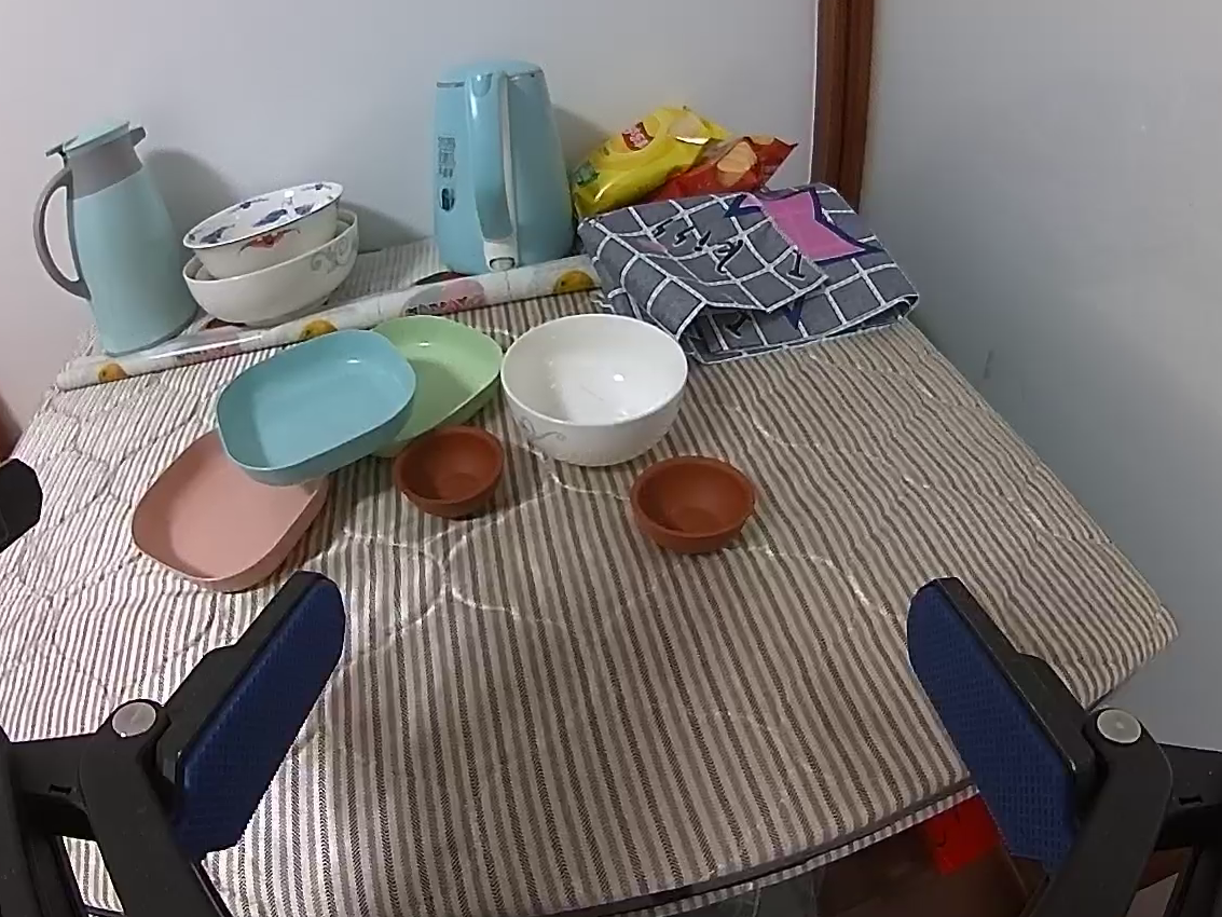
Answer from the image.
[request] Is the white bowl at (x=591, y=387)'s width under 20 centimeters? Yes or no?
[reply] Yes.
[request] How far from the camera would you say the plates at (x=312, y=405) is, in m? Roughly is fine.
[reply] About 0.45 meters.
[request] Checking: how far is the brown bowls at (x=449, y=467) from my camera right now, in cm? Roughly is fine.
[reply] About 43 centimeters.
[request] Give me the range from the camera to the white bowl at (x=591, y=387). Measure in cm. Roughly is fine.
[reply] About 48 centimeters.
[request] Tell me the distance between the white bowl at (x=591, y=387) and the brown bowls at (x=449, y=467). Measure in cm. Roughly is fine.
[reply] About 12 centimeters.
